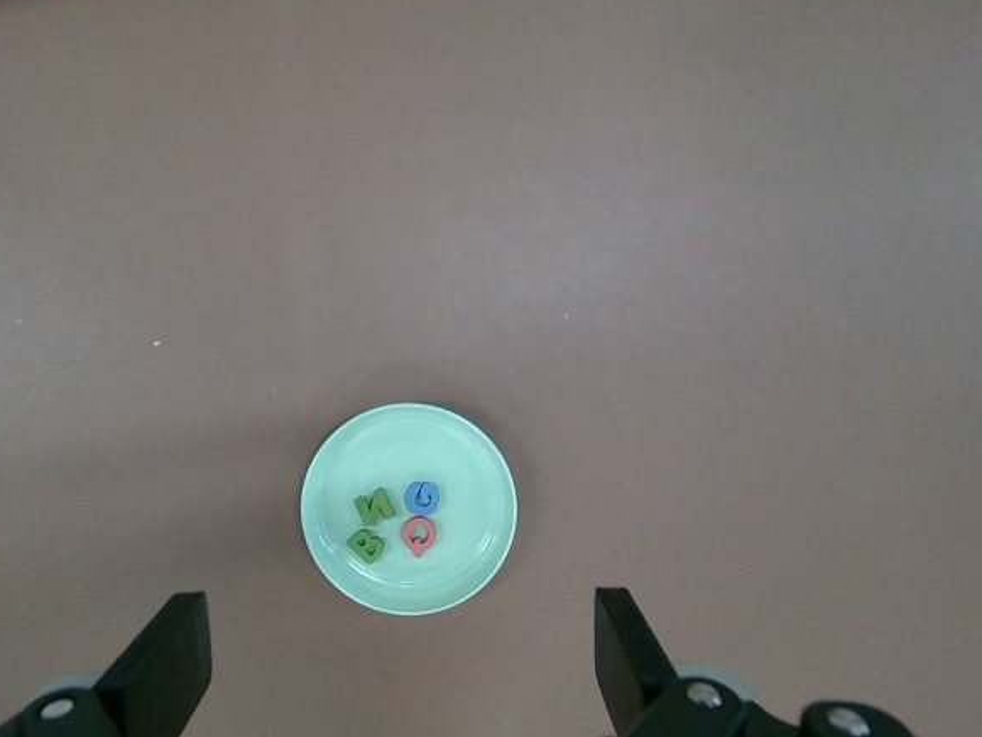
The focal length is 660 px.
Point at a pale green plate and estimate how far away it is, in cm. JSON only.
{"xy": [394, 445], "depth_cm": 61.6}
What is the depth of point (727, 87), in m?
0.60
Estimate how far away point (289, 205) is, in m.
0.61
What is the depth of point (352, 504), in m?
0.62
